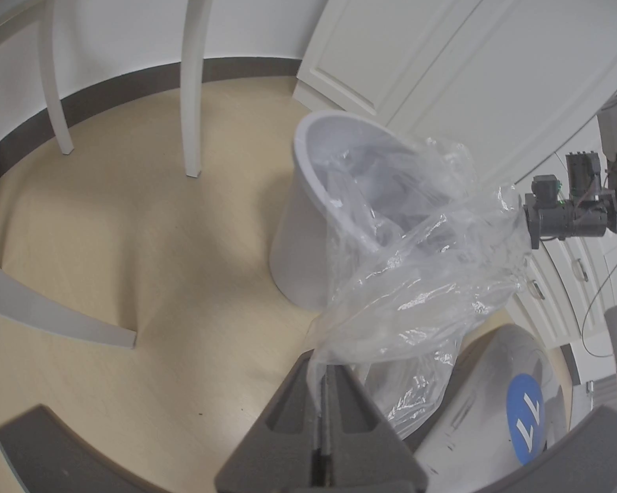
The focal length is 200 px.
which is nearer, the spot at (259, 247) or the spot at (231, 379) The spot at (231, 379)
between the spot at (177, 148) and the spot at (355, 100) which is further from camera The spot at (355, 100)
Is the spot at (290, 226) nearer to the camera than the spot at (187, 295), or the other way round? The spot at (290, 226)
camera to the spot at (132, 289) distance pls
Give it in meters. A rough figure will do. About 0.25 m
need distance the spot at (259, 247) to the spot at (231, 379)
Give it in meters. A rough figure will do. About 0.22 m
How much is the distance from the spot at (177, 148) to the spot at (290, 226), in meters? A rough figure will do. About 0.40 m
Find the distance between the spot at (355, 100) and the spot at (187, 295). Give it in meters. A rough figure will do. About 0.72 m
